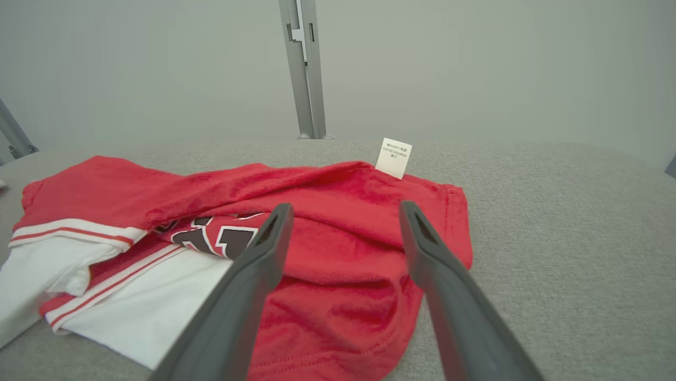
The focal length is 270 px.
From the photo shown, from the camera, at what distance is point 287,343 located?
15.1 centimetres

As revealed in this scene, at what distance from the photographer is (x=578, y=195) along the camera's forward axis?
0.26m

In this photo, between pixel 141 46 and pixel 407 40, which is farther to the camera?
pixel 141 46

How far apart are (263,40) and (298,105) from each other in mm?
169

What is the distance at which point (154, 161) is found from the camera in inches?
14.35

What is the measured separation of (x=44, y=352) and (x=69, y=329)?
0.077 ft

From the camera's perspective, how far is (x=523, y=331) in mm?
160

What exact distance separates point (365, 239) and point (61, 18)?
974 millimetres

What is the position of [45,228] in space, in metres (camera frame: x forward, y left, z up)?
(0.214, 0.250, -0.032)

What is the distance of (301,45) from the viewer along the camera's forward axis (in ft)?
2.02

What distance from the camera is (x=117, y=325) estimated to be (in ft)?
0.54

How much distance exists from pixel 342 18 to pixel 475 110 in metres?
0.38

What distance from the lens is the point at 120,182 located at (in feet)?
0.84

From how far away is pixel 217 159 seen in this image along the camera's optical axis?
1.178ft

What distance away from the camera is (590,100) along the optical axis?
0.60 m

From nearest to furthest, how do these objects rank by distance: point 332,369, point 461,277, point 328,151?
1. point 461,277
2. point 332,369
3. point 328,151

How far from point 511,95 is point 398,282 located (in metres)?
0.66

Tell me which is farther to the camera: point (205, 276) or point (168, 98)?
point (168, 98)

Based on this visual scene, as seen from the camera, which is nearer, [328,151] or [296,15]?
[328,151]

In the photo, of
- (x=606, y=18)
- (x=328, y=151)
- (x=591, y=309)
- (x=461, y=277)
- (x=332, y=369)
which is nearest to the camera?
(x=461, y=277)

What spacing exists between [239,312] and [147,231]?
0.20m

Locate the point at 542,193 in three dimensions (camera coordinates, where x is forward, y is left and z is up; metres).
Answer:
(0.268, -0.208, -0.003)

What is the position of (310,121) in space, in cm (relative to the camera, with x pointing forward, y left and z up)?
(72.1, 7.3, 18.6)
